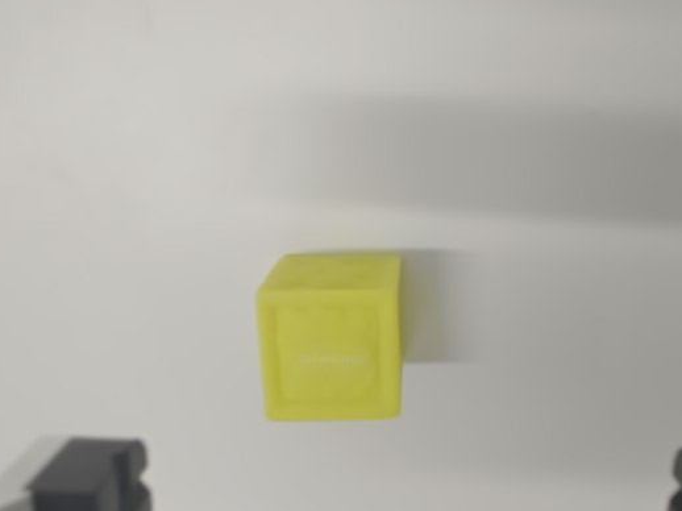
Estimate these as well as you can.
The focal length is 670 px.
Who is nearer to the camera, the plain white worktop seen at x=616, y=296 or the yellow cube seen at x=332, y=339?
In the depth comparison of the plain white worktop seen at x=616, y=296 and the yellow cube seen at x=332, y=339, the closer one is the yellow cube.
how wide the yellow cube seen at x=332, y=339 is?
Side to side, the width of the yellow cube seen at x=332, y=339 is about 5.4 centimeters.
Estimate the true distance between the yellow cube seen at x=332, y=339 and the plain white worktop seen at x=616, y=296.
Measured point to point, the yellow cube seen at x=332, y=339 and the plain white worktop seen at x=616, y=296 are 13.3 centimeters apart.
